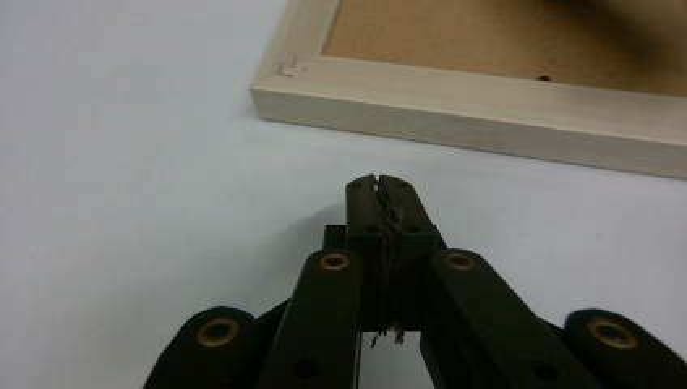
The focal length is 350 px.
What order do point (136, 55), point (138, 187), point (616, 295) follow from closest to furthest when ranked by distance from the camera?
point (616, 295) < point (138, 187) < point (136, 55)

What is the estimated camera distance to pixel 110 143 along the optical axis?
0.503ft

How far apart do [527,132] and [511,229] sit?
3.6cm

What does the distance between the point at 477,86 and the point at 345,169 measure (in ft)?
0.196

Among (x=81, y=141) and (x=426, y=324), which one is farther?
(x=81, y=141)

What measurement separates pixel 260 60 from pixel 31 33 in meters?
0.133

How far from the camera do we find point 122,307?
0.392 feet

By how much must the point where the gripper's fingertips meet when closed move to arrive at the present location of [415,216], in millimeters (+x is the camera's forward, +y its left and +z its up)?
(-29, -8, 2)

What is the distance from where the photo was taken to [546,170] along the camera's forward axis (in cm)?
13.6

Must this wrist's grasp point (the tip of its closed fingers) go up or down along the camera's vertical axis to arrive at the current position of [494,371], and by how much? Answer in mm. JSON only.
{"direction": "down", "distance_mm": 17}

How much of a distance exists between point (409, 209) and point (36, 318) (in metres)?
0.131

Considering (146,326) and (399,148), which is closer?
(146,326)

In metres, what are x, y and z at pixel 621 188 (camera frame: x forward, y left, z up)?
(0.131, -0.104, 0.002)

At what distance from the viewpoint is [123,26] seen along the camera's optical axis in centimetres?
19.1

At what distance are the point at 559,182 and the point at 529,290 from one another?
46 mm

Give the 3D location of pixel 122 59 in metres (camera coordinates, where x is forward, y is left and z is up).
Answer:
(0.179, 0.113, 0.070)

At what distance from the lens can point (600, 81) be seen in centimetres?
15.4

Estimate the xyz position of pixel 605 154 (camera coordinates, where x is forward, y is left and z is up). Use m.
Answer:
(0.130, -0.097, 0.015)

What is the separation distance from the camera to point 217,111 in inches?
6.26

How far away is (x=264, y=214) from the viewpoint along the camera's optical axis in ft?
0.437

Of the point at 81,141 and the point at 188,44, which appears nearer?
the point at 81,141

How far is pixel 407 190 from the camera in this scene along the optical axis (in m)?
0.097

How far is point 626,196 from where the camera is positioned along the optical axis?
0.129 m

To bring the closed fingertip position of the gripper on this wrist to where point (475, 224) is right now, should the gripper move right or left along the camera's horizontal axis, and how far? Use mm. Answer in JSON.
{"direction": "right", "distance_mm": 38}

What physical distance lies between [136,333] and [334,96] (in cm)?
10.7

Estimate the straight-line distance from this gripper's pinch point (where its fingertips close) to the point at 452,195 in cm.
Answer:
3.8

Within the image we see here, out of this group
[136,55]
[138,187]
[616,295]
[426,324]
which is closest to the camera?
[426,324]
